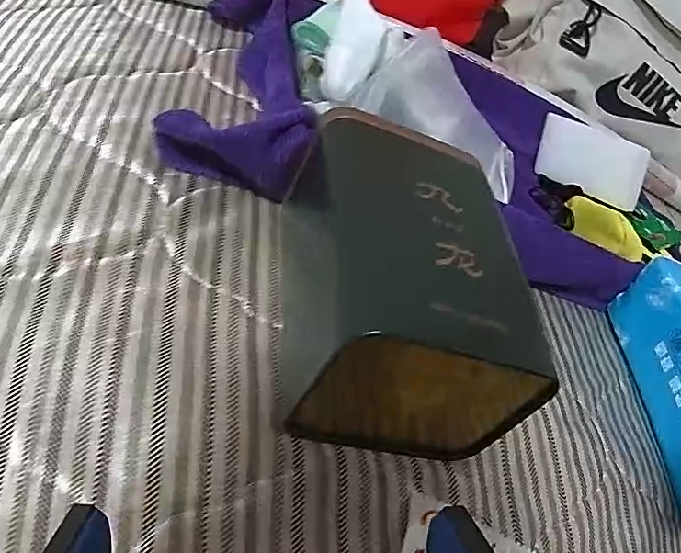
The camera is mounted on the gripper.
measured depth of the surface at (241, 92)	32.4 centimetres.
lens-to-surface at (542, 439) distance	24.1 centimetres.
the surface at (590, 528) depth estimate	22.0 centimetres.
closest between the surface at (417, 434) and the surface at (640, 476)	The surface at (417, 434).
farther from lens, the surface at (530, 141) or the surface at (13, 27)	The surface at (530, 141).
